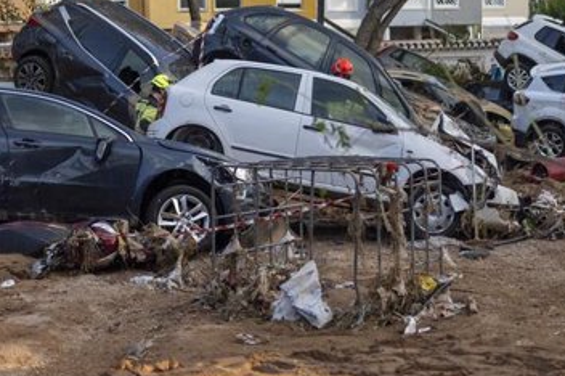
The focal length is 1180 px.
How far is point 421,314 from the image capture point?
304 inches

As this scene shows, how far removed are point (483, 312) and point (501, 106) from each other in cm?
1571

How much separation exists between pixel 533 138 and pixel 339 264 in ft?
36.5

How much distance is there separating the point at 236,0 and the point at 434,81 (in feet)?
82.0

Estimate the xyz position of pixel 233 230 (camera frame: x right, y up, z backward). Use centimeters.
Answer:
(-36, -31, -867)

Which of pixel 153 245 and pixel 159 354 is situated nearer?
pixel 159 354

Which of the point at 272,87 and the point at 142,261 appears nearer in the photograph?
the point at 142,261

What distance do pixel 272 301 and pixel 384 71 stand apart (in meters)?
7.59

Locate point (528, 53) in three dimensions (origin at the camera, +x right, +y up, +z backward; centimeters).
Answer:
(523, 285, -2515)

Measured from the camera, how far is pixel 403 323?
24.8 ft

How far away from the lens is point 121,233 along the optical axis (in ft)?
32.6

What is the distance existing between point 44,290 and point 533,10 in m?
44.6

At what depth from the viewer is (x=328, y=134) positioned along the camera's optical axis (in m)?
11.9

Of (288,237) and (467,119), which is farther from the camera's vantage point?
(467,119)

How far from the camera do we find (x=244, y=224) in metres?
8.72

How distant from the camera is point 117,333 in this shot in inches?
310

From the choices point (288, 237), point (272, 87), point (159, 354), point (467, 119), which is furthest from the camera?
point (467, 119)

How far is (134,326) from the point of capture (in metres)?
8.00

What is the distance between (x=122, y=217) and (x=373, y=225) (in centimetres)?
267

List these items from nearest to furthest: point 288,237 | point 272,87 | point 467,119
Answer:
1. point 288,237
2. point 272,87
3. point 467,119

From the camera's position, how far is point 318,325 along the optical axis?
24.6 ft

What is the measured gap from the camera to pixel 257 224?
8.36m

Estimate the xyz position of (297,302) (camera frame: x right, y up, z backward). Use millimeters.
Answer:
(97, -735, -7631)
